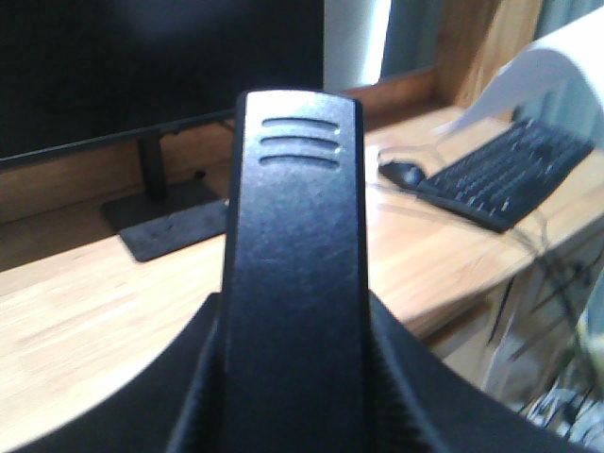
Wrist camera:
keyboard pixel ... (510,169)
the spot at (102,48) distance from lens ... 21.4in.
